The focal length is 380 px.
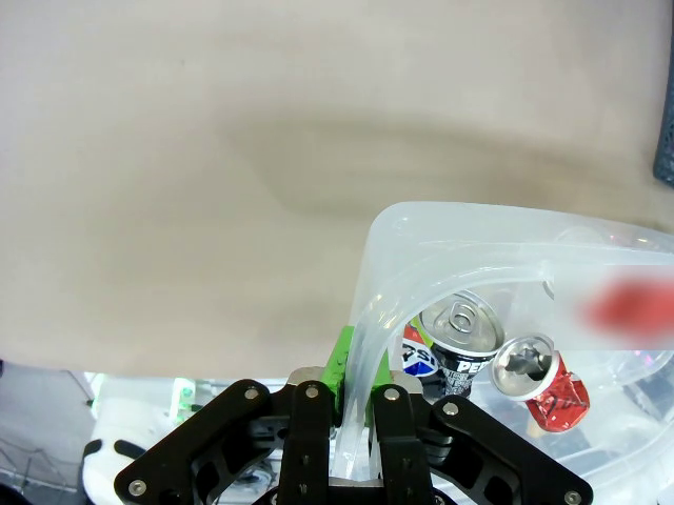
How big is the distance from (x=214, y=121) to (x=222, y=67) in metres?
0.044

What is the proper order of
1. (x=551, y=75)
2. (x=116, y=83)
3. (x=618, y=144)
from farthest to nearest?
(x=618, y=144), (x=551, y=75), (x=116, y=83)

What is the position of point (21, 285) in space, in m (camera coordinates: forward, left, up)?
(0.319, 0.349, -0.031)

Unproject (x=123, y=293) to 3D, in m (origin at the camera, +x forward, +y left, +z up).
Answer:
(0.343, 0.215, -0.035)

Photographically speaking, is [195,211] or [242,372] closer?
[195,211]

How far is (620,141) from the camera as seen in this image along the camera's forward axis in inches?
13.17

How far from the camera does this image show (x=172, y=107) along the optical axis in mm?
269

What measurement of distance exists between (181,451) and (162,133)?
10.39 inches

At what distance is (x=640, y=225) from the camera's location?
404 millimetres

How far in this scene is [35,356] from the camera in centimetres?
36.8

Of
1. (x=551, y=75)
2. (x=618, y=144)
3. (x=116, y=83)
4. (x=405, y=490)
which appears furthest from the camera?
(x=618, y=144)

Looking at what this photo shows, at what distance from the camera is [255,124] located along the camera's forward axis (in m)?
0.287

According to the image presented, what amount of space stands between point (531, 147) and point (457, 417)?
0.312 metres

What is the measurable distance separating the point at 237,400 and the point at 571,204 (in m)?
0.402

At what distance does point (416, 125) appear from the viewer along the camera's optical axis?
30.5cm

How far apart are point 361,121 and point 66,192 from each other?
272 millimetres

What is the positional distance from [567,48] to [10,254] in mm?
602

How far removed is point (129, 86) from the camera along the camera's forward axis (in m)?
0.253

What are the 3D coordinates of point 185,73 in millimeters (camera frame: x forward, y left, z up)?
(257, 117, 144)

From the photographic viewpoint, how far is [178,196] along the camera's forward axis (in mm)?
305

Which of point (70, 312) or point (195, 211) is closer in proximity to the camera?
point (195, 211)

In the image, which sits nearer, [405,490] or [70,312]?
[405,490]

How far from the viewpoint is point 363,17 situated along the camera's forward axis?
25.5 cm
